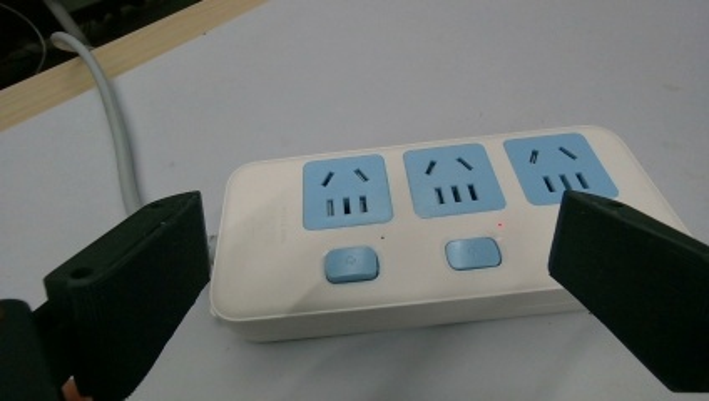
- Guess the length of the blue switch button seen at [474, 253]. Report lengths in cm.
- 1.8 centimetres
